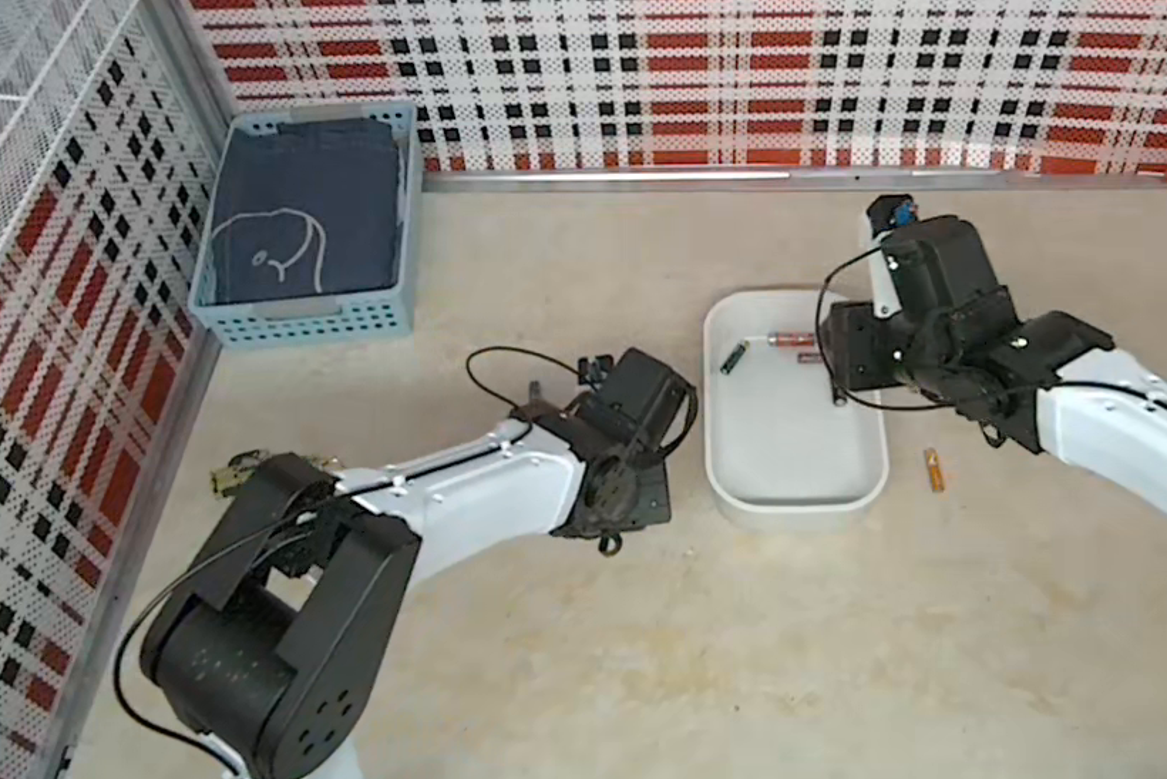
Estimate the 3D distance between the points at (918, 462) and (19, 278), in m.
0.802
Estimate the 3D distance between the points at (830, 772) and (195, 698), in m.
0.514
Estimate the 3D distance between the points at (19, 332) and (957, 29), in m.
0.947
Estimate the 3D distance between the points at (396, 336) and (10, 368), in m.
0.337
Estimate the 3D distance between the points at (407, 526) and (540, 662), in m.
0.417
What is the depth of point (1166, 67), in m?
1.175
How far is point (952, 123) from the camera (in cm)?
125.5
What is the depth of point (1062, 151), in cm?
127.3
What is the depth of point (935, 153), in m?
1.277
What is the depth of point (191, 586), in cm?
49.3
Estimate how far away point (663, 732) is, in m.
0.842
